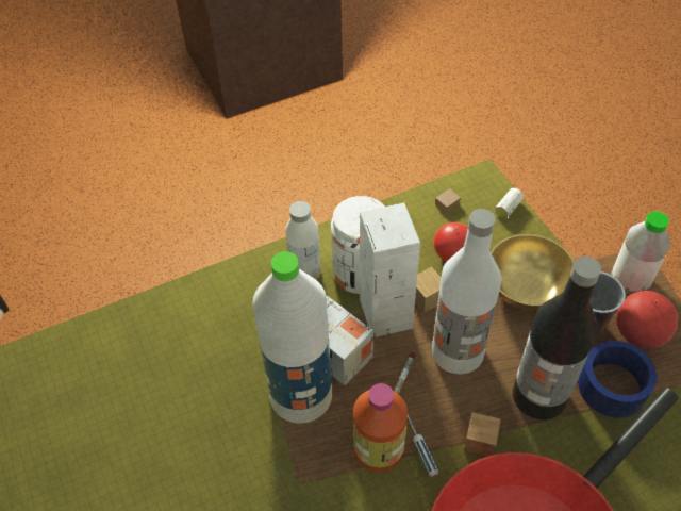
camera-to-block seen at <428, 290> distance (inches): 47
nearer of the bowl seen at <531, 269> and the bottle seen at <467, 299>: bottle
which farther the screwdriver seen at <424, 452> vs the surface at <570, 297>: screwdriver seen at <424, 452>
